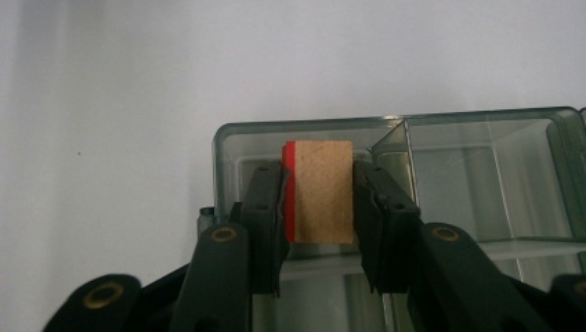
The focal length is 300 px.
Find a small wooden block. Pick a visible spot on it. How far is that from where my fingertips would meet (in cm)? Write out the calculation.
Where the fingertips would meet: pixel (316, 183), depth ≈ 11.2 cm
Small wooden block: pixel (315, 159), depth ≈ 8.8 cm
Forward = object depth − fingertip depth = 8.8 − 11.2 = -2.4 cm
Right of the fingertips ≈ -0.2 cm
Down from the fingertips ≈ -0.8 cm
Distance = √(forward² + right² + down²) = √((-2.4)² + (-0.2)² + (-0.8)²) = 2.5 cm
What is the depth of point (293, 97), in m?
0.147
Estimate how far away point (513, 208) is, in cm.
14.1
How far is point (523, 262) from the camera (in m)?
0.133
